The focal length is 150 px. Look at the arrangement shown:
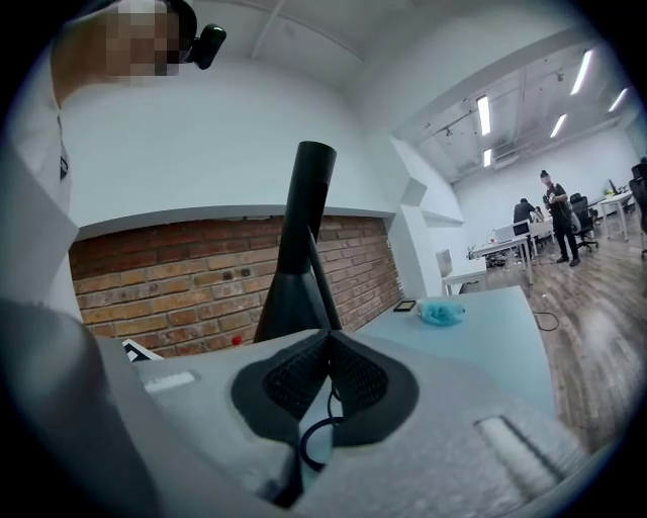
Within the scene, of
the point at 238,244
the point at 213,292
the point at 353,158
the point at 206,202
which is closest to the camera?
the point at 206,202

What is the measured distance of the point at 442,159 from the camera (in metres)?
2.825

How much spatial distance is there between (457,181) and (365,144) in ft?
15.520

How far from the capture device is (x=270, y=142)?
23.86 inches

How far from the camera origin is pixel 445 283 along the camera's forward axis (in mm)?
1228

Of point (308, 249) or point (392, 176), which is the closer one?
point (308, 249)

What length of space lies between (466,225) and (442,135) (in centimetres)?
295.6

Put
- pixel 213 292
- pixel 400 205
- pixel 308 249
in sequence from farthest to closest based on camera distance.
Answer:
pixel 400 205
pixel 213 292
pixel 308 249

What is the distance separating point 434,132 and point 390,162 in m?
2.462

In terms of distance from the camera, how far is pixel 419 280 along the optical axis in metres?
1.030

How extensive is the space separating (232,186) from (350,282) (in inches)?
29.30

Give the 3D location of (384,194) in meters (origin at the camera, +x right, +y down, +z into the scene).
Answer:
(0.451, -0.469, 1.071)

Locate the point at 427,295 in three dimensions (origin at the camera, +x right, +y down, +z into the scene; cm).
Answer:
(75.3, 29.2, 99.0)

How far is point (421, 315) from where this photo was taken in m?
0.706

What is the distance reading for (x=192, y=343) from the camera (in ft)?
1.315

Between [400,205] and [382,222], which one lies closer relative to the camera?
[400,205]

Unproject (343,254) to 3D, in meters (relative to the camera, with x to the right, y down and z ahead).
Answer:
(0.105, -0.012, 0.883)

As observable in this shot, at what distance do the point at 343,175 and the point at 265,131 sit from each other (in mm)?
489

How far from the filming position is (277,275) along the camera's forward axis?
0.172m

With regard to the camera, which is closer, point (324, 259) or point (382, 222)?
point (324, 259)

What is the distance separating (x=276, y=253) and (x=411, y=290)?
102.1 centimetres

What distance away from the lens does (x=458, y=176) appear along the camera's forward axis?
3.595 m

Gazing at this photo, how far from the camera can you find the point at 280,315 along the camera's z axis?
0.159 metres
